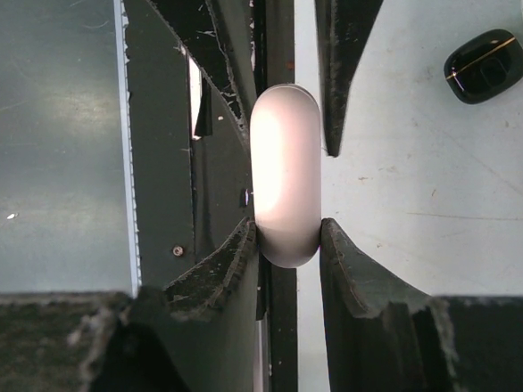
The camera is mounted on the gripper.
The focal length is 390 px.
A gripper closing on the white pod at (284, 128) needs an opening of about 2.3 cm.
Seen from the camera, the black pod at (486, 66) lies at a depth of 27.3 cm.
